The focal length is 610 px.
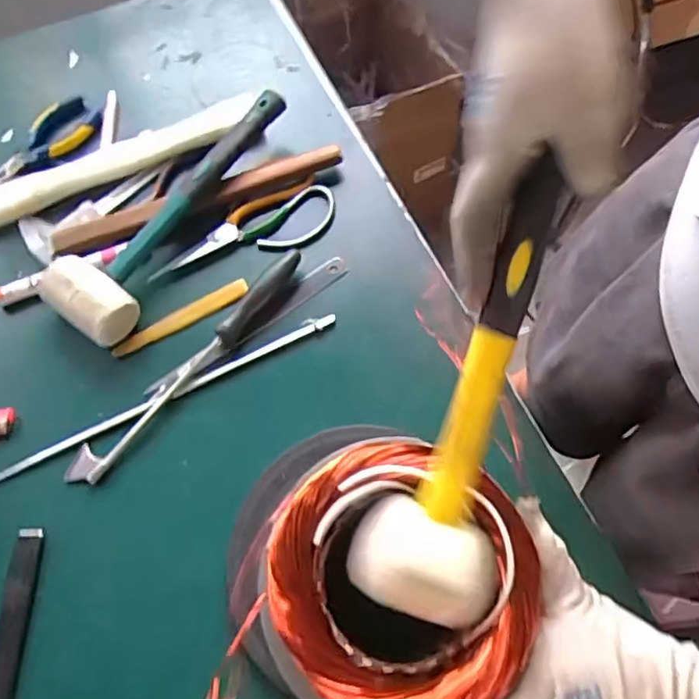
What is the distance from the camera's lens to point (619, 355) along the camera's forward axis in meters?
0.450

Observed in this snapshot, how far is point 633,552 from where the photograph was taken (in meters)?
0.547

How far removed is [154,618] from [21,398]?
217mm

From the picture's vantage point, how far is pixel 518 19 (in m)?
0.243

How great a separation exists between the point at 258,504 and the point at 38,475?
0.594ft

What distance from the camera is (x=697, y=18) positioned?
1089mm

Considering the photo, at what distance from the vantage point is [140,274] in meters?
0.560

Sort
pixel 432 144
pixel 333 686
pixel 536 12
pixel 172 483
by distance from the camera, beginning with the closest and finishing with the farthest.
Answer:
pixel 536 12, pixel 333 686, pixel 172 483, pixel 432 144

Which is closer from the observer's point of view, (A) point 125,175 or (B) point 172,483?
(B) point 172,483

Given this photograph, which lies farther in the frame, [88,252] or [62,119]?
[62,119]

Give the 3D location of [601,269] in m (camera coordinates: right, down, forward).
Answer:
(0.230, -0.073, 0.547)

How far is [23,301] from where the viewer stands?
0.573 meters

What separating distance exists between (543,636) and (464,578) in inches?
2.27

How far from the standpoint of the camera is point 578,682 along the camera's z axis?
304mm

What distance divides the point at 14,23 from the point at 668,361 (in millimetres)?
1412

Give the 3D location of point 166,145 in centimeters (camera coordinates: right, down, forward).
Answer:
(-18.4, -20.6, 61.3)

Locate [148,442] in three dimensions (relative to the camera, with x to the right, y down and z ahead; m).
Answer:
(-0.163, 0.074, 0.514)

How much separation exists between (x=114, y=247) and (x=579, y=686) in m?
0.498

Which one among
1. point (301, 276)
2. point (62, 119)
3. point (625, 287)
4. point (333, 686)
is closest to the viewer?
point (333, 686)

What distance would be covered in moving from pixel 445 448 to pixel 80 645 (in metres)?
0.332

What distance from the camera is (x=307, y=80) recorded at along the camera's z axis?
0.674m

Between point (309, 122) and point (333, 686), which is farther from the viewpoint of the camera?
point (309, 122)

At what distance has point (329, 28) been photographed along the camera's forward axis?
49.31 inches
